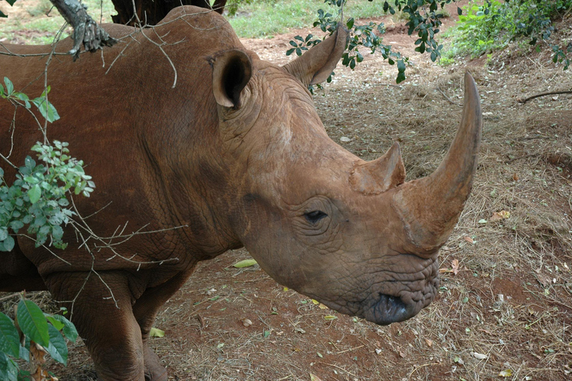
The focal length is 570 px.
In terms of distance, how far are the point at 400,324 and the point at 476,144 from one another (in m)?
2.96

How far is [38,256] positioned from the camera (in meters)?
3.11

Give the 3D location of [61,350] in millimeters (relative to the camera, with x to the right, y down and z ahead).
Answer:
(-977, 695, 2461)

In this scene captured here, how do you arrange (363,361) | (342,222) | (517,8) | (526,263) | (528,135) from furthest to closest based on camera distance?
(517,8) → (528,135) → (526,263) → (363,361) → (342,222)

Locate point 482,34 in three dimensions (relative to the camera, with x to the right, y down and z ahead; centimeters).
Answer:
(408, -323, 1172)

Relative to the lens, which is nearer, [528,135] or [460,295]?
[460,295]

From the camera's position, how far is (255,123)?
2863 mm

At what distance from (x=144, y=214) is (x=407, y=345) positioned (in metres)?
2.72

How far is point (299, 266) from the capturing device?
283 centimetres

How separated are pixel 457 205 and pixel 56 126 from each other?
2.11 meters

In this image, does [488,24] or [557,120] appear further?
[488,24]

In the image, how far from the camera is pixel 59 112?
10.1ft

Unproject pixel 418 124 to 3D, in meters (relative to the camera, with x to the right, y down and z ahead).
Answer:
(1.96, -0.98, 8.39)

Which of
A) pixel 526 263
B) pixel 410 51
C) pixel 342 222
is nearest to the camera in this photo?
pixel 342 222

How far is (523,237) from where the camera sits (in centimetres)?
587

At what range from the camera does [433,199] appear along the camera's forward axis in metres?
2.46

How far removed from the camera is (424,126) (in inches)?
322

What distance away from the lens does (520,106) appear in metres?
8.58

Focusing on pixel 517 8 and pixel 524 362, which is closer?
pixel 524 362

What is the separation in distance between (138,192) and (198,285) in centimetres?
259

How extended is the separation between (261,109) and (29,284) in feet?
6.36

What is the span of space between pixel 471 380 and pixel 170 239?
2828 mm

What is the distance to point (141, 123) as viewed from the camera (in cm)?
306
